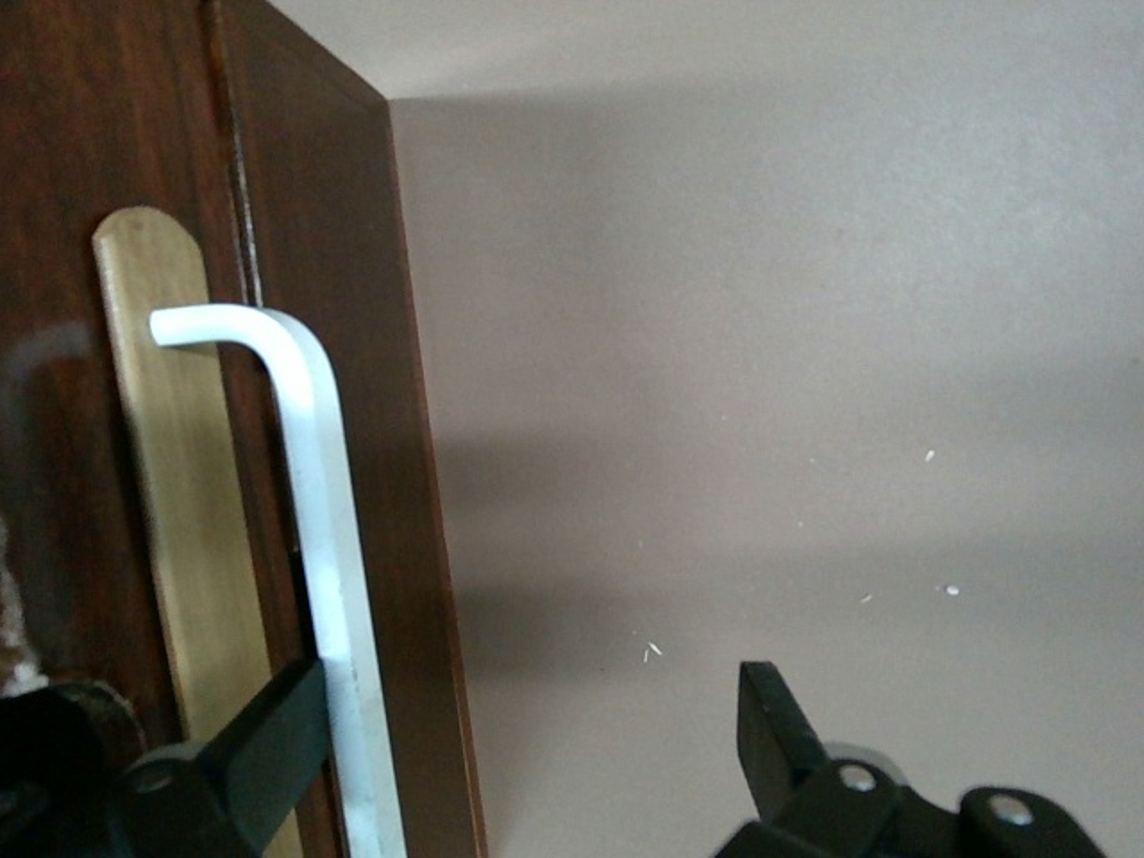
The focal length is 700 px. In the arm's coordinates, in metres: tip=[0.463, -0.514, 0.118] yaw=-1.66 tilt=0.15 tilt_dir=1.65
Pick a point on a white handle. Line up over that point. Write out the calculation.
White handle: pixel (320, 538)
Where the gripper would land: (598, 548)
Error right in the picture ≈ -0.035 m
Error up in the picture ≈ 0.046 m
Picture right, in the arm's axes = (cos(yaw), sin(yaw)) = (cos(-1.66), sin(-1.66)) = (-0.089, -0.996)
Picture up, in the arm's axes = (-sin(yaw), cos(yaw)) = (0.996, -0.089)
Move = error right × picture right + error up × picture up = -0.035 × (-0.089, -0.996) + 0.046 × (0.996, -0.089) = (0.049, 0.031) m
Goal = tip + move = (0.463, -0.514) + (0.049, 0.031) = (0.512, -0.483) m
Length of the move = √(0.049² + 0.031²) = 0.058 m
Lined up already (within 0.02 m)? 0.058 ≥ 0.02, so no
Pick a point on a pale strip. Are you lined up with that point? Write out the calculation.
Pale strip: pixel (159, 519)
Where the gripper would land: (598, 548)
Error right in the picture ≈ -0.065 m
Error up in the picture ≈ 0.050 m
Picture right, in the arm's axes = (cos(yaw), sin(yaw)) = (cos(-1.66), sin(-1.66)) = (-0.089, -0.996)
Picture up, in the arm's axes = (-sin(yaw), cos(yaw)) = (0.996, -0.089)
Move = error right × picture right + error up × picture up = -0.065 × (-0.089, -0.996) + 0.050 × (0.996, -0.089) = (0.056, 0.060) m
Goal = tip + move = (0.463, -0.514) + (0.056, 0.060) = (0.519, -0.454) m
Length of the move = √(0.056² + 0.060²) = 0.082 m
Lined up (within 0.02 m)? 0.082 ≥ 0.02, so no
